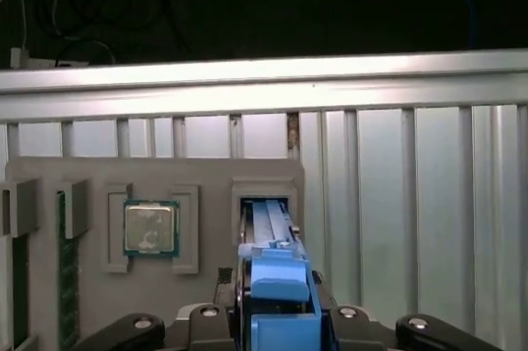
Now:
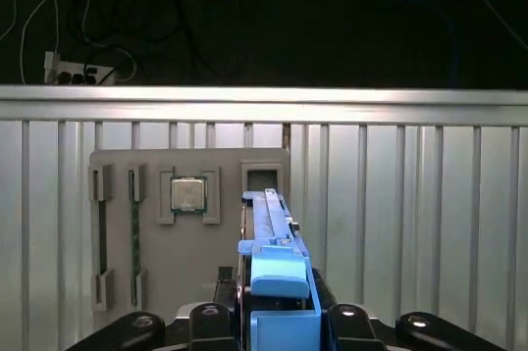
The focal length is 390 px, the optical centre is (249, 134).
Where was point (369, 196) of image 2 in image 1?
[420, 213]
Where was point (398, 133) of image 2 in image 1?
[460, 118]
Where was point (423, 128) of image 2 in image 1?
[498, 109]
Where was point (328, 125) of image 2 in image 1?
[354, 110]
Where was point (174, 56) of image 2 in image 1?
[157, 45]
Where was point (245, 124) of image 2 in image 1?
[231, 115]
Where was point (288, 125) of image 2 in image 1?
[294, 113]
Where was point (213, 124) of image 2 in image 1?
[184, 118]
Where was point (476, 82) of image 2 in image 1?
hidden
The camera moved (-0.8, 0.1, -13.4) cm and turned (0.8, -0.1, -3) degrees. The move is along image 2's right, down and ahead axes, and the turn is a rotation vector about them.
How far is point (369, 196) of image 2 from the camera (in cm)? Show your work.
In image 1: (420, 213)
Lens distortion: small
Without the rotation = (420, 213) rotated by (-0.8, 0.1, 3) degrees = (417, 228)
Disparity in x = 417 − 369 = 48 px
Pixels from centre = 417 − 249 = 168 px
Depth = (focal length × move right − pixels from centre × move ahead) ÷ disparity = (390 × (-0.8) − 168 × (-13.4)) ÷ 48 = (-312 − (-2251.2)) ÷ 48 = 1939.2 ÷ 48 = 40.4 cm
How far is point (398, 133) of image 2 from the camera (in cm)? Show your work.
In image 1: (460, 118)
Lens distortion: small
Without the rotation = (460, 118) rotated by (-0.8, 0.1, 3) degrees = (461, 135)
Disparity in x = 461 − 398 = 63 px
Pixels from centre = 461 − 249 = 212 px
Depth = (focal length × move right − pixels from centre × move ahead) ÷ disparity = (390 × (-0.8) − 212 × (-13.4)) ÷ 63 = (-312 − (-2840.8)) ÷ 63 = 2528.8 ÷ 63 = 40.1 cm
